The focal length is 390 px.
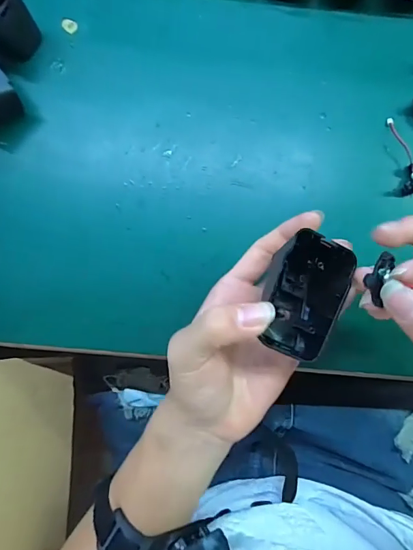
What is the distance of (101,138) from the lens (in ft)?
1.034

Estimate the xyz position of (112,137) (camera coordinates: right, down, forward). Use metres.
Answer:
(-0.076, -0.113, 0.316)

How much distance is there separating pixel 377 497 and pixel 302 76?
16.07 inches

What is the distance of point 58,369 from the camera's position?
373mm

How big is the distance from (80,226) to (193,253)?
94mm

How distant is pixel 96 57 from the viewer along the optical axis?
0.320 m

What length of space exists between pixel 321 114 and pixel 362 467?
0.343 metres

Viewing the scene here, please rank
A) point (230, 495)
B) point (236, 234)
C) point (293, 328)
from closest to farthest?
point (293, 328)
point (236, 234)
point (230, 495)

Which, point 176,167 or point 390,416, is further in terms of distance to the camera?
point 390,416

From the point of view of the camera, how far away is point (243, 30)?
0.325m

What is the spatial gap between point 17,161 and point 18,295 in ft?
0.354

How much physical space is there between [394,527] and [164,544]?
0.235 meters

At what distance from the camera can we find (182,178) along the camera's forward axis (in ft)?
1.021

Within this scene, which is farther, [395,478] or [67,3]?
[395,478]

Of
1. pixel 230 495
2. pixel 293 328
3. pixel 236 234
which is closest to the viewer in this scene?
pixel 293 328

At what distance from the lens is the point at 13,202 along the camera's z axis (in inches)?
12.52

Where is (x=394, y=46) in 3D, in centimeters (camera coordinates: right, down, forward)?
(16.3, -19.8, 31.7)

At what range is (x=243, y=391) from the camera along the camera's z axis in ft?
0.814

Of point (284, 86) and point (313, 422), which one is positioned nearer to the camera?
point (284, 86)

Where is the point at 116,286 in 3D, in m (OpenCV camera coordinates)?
(-0.073, 0.009, 0.324)

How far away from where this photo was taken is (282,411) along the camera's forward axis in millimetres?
399

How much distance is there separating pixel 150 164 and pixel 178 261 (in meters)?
0.081

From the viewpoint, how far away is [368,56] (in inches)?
12.61
